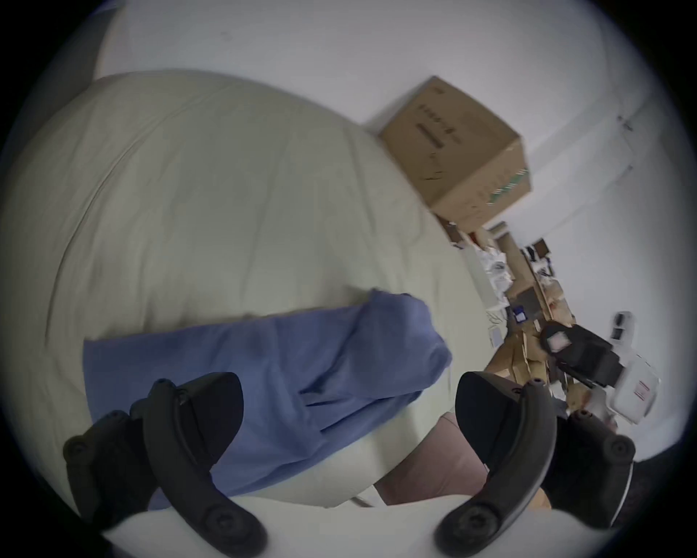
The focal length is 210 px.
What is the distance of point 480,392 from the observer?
65 millimetres

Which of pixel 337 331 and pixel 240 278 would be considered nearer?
pixel 240 278

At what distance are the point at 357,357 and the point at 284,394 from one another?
0.099 metres

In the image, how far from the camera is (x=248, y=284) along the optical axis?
0.218m

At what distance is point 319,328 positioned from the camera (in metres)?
0.240

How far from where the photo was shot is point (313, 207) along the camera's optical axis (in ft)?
1.188

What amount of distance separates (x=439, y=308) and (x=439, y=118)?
815 mm

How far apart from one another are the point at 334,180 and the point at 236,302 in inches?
15.37

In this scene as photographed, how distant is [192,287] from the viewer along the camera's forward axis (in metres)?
0.174

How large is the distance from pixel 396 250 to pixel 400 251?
1.5 cm

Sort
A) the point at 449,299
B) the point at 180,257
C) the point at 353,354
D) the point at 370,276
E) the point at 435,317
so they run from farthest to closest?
the point at 449,299 → the point at 435,317 → the point at 370,276 → the point at 353,354 → the point at 180,257

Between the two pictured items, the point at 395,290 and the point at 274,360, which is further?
the point at 395,290

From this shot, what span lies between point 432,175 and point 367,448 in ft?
2.888

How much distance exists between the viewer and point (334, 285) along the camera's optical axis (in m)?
0.302

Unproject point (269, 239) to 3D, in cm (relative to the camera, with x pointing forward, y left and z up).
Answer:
(26.6, 10.9, 5.5)

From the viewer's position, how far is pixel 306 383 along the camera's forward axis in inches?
8.01

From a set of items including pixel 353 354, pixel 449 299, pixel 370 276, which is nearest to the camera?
pixel 353 354

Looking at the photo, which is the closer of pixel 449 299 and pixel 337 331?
pixel 337 331

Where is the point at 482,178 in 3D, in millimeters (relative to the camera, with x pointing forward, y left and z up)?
(655, -538, 407)

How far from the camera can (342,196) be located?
452 millimetres

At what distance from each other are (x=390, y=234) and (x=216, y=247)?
0.399 meters

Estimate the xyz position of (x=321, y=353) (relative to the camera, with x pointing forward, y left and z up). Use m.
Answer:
(0.226, 0.032, -0.085)

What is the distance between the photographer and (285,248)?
278 millimetres
